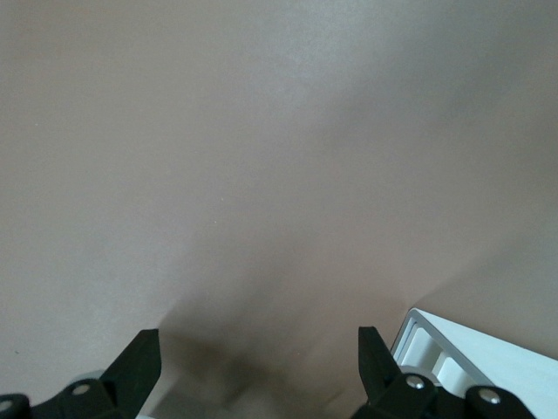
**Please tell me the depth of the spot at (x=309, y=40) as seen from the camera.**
Around 37.5 centimetres.

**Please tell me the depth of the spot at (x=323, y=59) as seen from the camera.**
Around 37.9 centimetres.

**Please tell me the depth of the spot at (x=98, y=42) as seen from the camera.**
Around 36.8 centimetres.

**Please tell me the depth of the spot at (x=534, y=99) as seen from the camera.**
Around 39.3 centimetres.

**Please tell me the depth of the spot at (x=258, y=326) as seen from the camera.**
Around 42.7 centimetres.

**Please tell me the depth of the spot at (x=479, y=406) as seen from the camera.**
Around 9.2 centimetres.

